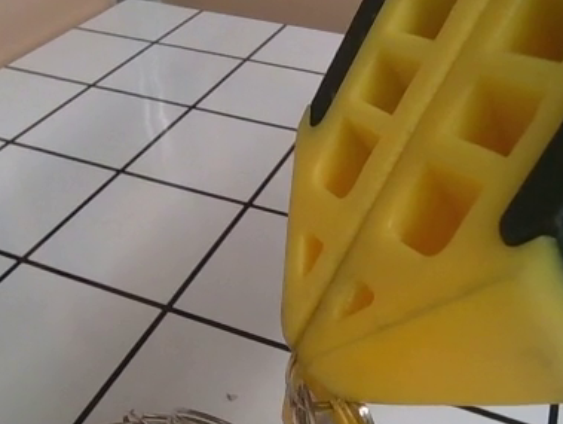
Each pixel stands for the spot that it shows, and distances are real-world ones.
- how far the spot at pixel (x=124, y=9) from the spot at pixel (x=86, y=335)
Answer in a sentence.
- The real-world distance between the spot at pixel (x=124, y=9) and the spot at pixel (x=86, y=335) is approximately 18.4 inches.
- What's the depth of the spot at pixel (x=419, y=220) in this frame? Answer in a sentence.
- The spot at pixel (x=419, y=220) lies at roughly 2.9 inches from the camera.
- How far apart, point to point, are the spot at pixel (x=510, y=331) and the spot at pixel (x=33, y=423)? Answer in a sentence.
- The Euclidean distance from the spot at pixel (x=510, y=331) to the spot at pixel (x=33, y=423) measures 10.0 inches.
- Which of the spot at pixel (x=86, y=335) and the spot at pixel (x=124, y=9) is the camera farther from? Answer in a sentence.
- Between the spot at pixel (x=124, y=9) and the spot at pixel (x=86, y=335), the one that lies farther from the camera is the spot at pixel (x=124, y=9).
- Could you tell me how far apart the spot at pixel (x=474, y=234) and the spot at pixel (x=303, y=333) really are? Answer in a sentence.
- The 3D distance between the spot at pixel (x=474, y=234) and the spot at pixel (x=303, y=333) comes to 1.1 inches.
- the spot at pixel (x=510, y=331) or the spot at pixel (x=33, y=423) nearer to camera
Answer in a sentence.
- Between the spot at pixel (x=510, y=331) and the spot at pixel (x=33, y=423), the one closer to the camera is the spot at pixel (x=510, y=331).
